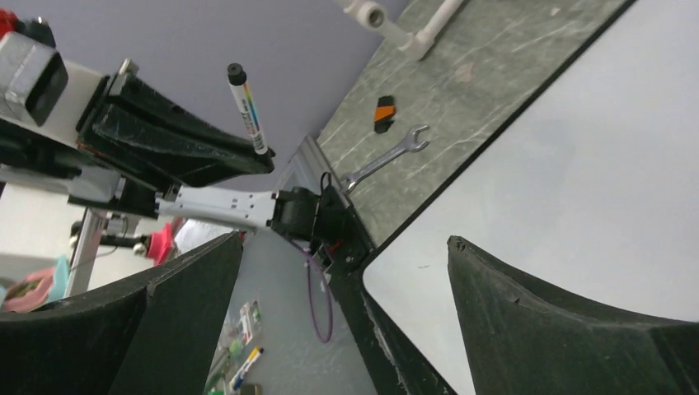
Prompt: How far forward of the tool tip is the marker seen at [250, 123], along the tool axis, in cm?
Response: 11.3

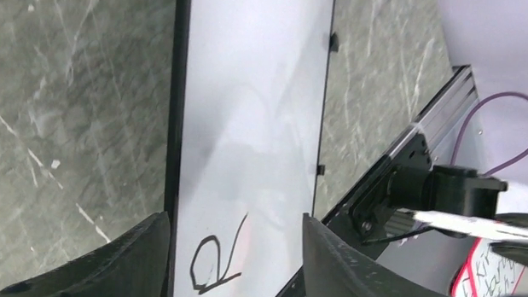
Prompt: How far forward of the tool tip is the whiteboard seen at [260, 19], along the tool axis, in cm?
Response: 14.0

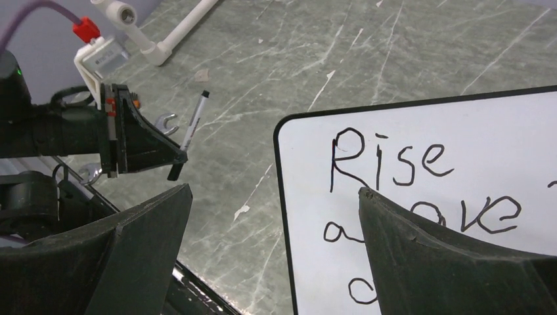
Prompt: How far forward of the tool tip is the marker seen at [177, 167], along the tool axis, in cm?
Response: 17.5

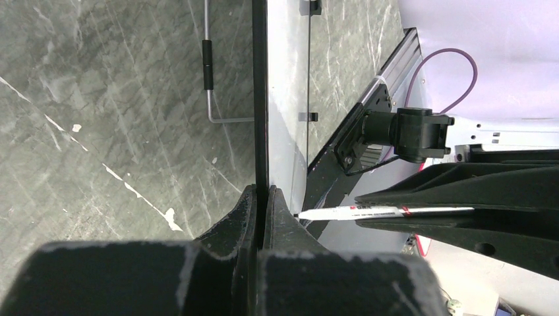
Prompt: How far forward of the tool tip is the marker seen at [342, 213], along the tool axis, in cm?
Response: 2.1

